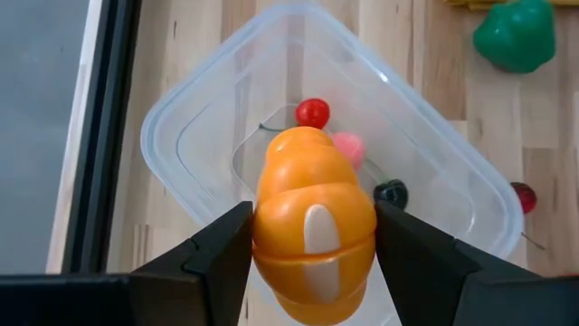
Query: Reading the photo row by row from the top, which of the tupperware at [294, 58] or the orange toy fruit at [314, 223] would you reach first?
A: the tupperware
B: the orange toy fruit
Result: A
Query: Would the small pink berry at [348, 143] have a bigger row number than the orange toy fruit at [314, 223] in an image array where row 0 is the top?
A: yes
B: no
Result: B
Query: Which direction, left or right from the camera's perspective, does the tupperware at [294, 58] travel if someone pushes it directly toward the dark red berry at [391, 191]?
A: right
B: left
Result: A
